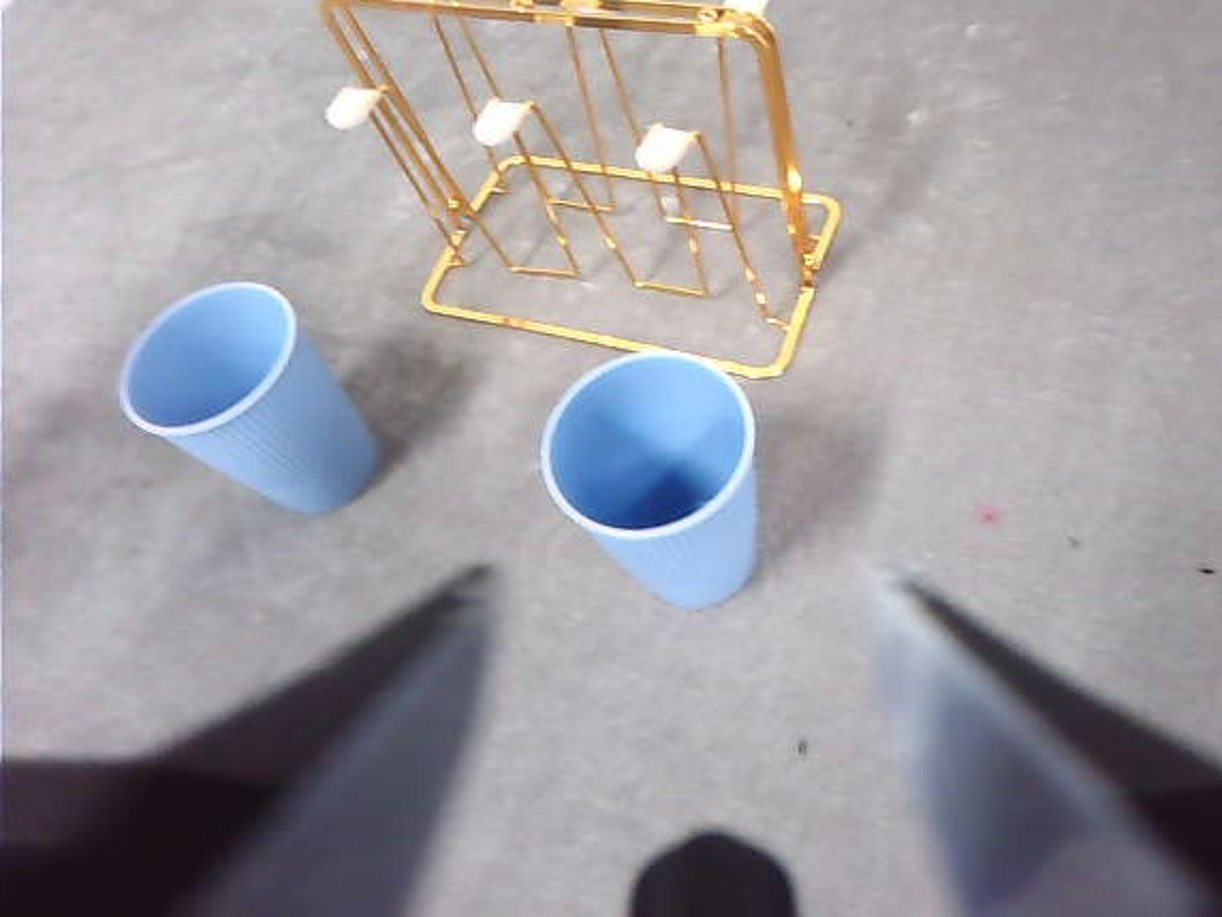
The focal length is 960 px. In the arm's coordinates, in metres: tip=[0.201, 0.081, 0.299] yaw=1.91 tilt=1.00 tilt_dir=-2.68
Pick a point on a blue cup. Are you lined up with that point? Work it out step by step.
Blue cup: pixel (225, 377)
Where the gripper would land if lowered vertically: (825, 910)
Error right in the image ≈ -0.281 m
Error up in the image ≈ 0.233 m
Image right, in the arm's axes = (cos(yaw), sin(yaw)) = (cos(1.91), sin(1.91)) = (-0.333, 0.943)
Image up, in the arm's axes = (-sin(yaw), cos(yaw)) = (-0.943, -0.333)
Move = error right * image right + error up * image up = -0.281 * (-0.333, 0.943) + 0.233 * (-0.943, -0.333) = (-0.126, -0.343) m
Target = tip + move = (0.201, 0.081) + (-0.126, -0.343) = (0.075, -0.262) m
Distance to move = sqrt((-0.126)^2 + (-0.343)^2) = 0.365 m
Lined up (within 0.02 m)? 0.365 >= 0.02, so no
